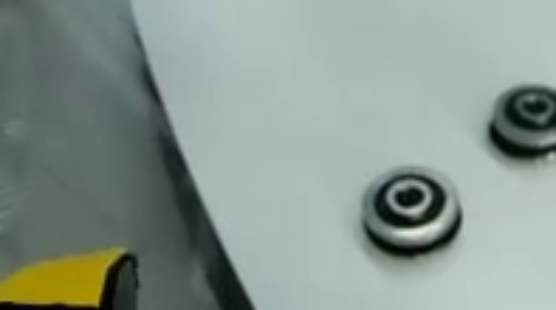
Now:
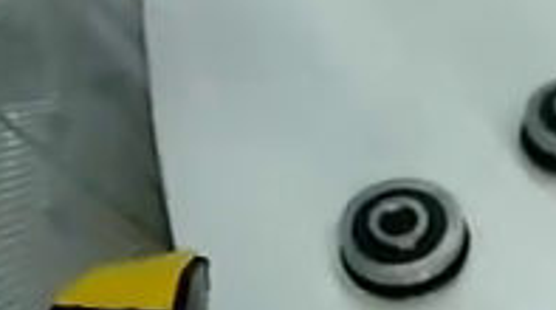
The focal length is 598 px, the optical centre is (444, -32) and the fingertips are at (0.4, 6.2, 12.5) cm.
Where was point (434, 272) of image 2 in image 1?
[438, 236]
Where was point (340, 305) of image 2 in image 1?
[363, 263]
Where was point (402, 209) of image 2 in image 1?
[411, 189]
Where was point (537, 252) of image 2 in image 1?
[513, 218]
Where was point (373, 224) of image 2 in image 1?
[390, 199]
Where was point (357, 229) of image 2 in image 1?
[377, 203]
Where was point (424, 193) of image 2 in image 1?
[426, 176]
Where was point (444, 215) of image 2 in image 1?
[443, 193]
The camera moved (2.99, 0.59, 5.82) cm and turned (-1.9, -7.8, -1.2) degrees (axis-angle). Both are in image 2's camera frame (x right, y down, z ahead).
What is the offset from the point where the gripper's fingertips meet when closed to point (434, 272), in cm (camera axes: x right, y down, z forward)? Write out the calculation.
Match in image 1: (438, 236)
Lens distortion: significant, but it mostly cancels in the depth
With the camera's turn undone = (438, 236) rotated by (1.9, 7.8, 1.2) degrees = (514, 215)
Parallax in x = 514 - 434 = 80 px
Pixels from centre = 514 - 444 = 70 px
Depth = (focal length * move right - pixels from centre * move ahead) / parallax = (598 * 2.99 - 70 * 5.82) / 80 = (1788.02 - 407.4) / 80 = 1380.62 / 80 = 17.3 cm
Right of the camera ~ -0.3 cm
Down from the camera ~ 9.8 cm
Offset = (right, down, depth) - fingertips = (-0.3, 9.8, 17.3) - (0.4, 6.2, 12.5) = (-0.7, 3.6, 4.8) cm
If I closed now, would that point be between the fingertips? no
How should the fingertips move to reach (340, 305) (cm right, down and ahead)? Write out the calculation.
Match in image 1: (363, 263)
Lens distortion: significant, but it mostly cancels in the depth
With the camera's turn undone = (363, 263) rotated by (1.9, 7.8, 1.2) degrees = (440, 235)
Parallax in x = 440 - 340 = 100 px
Pixels from centre = 440 - 444 = -4 px
Depth = (focal length * move right - pixels from centre * move ahead) / parallax = (598 * 2.99 - (-4) * 5.82) / 100 = (1788.02 - (-23.28)) / 100 = 1811.3 / 100 = 18.1 cm
Right of the camera ~ -3.6 cm
Down from the camera ~ 11.7 cm
Offset = (right, down, depth) - fingertips = (-3.6, 11.7, 18.1) - (0.4, 6.2, 12.5) = (-4.0, 5.5, 5.6) cm
If I closed now, would that point be between the fingertips? no
